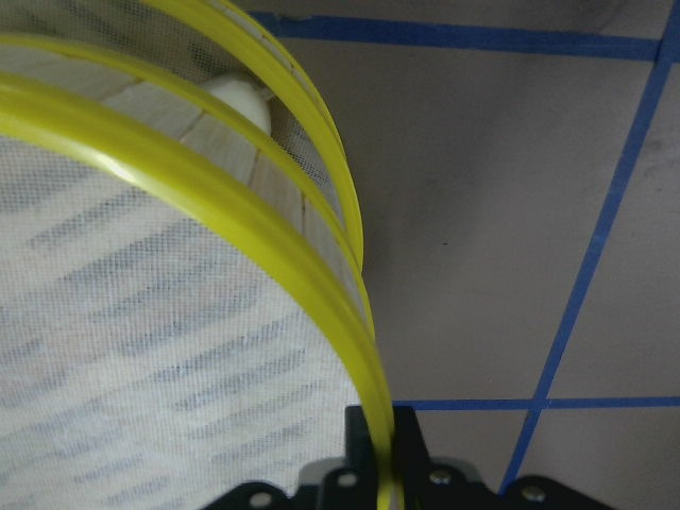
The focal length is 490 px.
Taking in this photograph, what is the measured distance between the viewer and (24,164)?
0.453ft

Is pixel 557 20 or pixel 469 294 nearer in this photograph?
pixel 557 20

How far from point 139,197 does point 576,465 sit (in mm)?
397

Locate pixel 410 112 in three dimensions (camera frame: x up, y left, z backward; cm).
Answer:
(6.8, -3.1, -23.9)

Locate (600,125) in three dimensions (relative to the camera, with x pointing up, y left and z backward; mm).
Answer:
(65, -130, -251)

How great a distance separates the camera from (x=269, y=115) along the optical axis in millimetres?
197

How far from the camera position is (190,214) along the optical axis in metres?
0.104

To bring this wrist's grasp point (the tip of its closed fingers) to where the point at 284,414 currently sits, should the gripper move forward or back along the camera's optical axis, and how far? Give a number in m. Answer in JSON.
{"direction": "forward", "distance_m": 0.019}

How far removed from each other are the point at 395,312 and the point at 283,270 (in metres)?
0.197

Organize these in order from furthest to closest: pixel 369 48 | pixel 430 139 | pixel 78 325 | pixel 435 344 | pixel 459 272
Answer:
pixel 435 344, pixel 459 272, pixel 430 139, pixel 369 48, pixel 78 325

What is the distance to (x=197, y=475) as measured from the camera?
189mm

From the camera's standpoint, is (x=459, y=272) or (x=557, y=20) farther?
(x=459, y=272)

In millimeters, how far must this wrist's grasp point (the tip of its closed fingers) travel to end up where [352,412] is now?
17

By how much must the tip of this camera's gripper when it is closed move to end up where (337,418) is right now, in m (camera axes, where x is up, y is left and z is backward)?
(0.001, 0.014, -0.016)

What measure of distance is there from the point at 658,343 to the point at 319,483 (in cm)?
30.9

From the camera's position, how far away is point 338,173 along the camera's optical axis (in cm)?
21.9

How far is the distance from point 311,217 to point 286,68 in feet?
0.289

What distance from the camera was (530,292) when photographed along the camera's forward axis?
30.1 cm

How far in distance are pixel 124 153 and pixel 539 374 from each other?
1.033ft

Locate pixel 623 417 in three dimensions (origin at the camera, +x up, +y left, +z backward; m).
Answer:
(-0.124, -0.208, -0.367)

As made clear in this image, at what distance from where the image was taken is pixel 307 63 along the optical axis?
22.4 centimetres

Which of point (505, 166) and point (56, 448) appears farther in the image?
point (505, 166)

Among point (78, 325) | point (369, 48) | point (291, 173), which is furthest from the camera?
point (369, 48)

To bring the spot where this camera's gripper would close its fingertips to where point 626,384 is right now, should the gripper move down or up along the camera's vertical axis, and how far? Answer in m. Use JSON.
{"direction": "down", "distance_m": 0.034}

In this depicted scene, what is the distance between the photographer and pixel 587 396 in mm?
353

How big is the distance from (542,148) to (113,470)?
9.62 inches

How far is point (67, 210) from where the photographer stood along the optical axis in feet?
0.478
